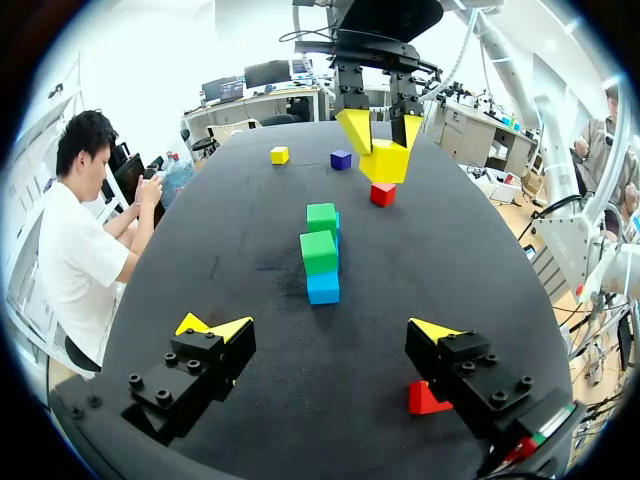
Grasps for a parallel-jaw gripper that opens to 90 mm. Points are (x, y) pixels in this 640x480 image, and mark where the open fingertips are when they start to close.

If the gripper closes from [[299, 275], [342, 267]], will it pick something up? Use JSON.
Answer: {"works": true}

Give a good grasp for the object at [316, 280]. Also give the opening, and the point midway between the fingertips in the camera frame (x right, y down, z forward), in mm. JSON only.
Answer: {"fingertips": [[295, 274], [346, 267]], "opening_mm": 53, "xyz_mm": [-9, 27, 213]}

